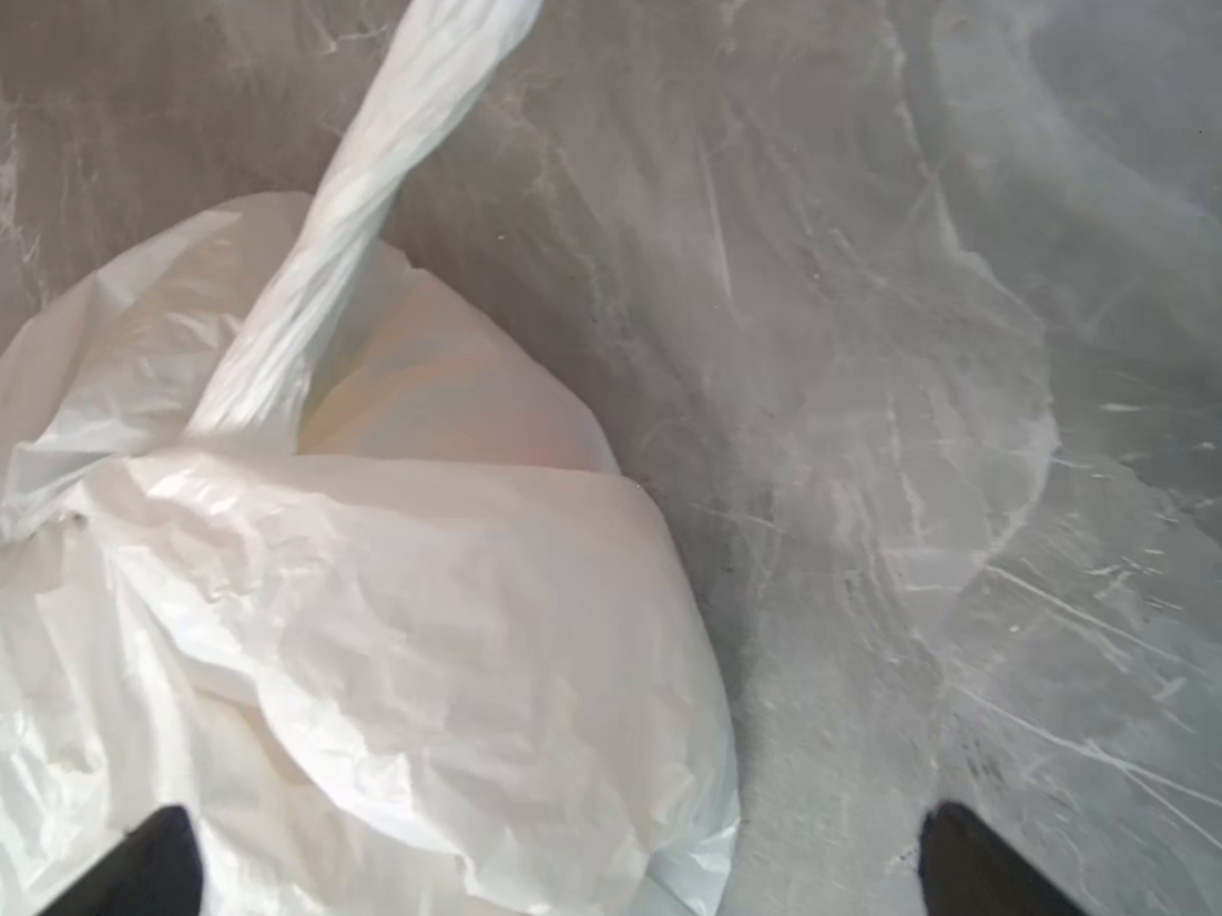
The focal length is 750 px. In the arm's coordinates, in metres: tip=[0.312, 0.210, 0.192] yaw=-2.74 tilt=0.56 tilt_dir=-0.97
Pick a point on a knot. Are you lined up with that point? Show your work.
Knot: at (59, 511)
Spot straight below the gripper: (626, 623)
Offset right in the image ≈ -0.113 m
Offset up in the image ≈ 0.038 m
Image right, in the arm's axes = (cos(yaw), sin(yaw)) = (cos(-2.74), sin(-2.74)) = (-0.920, -0.391)
Image up, in the arm's axes = (-sin(yaw), cos(yaw)) = (0.391, -0.920)
Move = offset right * image right + offset up * image up = -0.113 * (-0.920, -0.391) + 0.038 * (0.391, -0.920) = (0.119, 0.009) m
New position = tip + move = (0.312, 0.210) + (0.119, 0.009) = (0.431, 0.219) m
Length of the move = sqrt(0.119^2 + 0.009^2) = 0.119 m
Lined up (within 0.02 m)? 0.119 >= 0.02, so no
